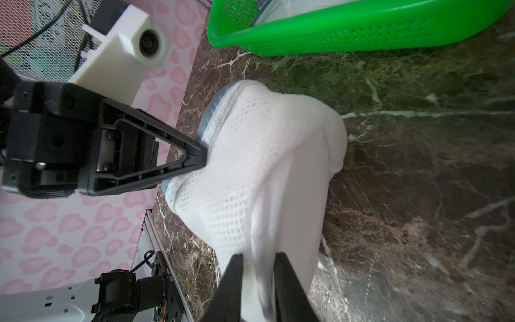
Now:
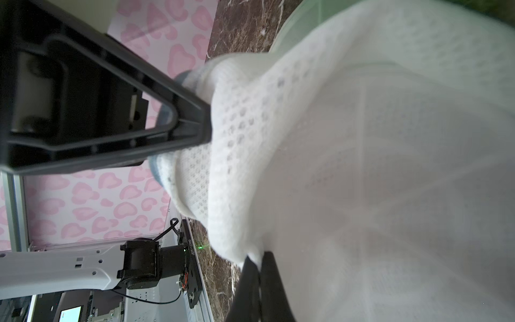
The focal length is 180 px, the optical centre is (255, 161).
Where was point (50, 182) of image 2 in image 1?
[1, 229]
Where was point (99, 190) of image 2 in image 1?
[58, 235]
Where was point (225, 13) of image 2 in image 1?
[199, 73]
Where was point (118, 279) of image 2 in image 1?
[93, 314]
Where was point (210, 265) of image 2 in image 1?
[193, 281]
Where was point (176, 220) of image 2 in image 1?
[151, 252]
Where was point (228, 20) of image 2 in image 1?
[203, 78]
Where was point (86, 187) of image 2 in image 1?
[43, 232]
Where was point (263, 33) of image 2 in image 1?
hidden
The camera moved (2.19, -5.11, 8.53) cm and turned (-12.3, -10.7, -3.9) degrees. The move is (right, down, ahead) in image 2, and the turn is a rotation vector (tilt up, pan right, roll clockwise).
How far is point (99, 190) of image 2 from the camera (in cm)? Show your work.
Match in image 1: (58, 235)
Lens distortion: small, but non-square pixels can throw off triangulation
Depth by eye ≈ 59.6 cm
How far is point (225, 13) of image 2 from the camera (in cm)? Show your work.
Match in image 1: (199, 73)
Lens distortion: small, but non-square pixels can throw off triangulation
Depth by eye ≈ 42.8 cm
